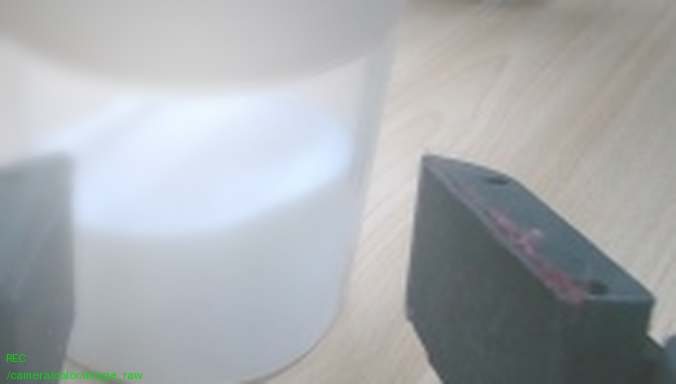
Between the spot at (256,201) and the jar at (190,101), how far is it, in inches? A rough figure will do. Roughly 1 in
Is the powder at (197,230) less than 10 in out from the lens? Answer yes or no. Yes
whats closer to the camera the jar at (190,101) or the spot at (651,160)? The jar at (190,101)
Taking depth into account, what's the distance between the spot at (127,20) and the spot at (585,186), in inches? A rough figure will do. Roughly 6 in
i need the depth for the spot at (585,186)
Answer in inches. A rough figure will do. Roughly 10 in
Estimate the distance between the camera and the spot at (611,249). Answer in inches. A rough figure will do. Roughly 9 in
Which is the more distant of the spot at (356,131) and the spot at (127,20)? The spot at (356,131)
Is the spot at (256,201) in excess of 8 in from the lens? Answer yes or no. No
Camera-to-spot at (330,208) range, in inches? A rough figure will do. Roughly 6 in
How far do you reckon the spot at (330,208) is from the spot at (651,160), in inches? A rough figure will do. Roughly 5 in
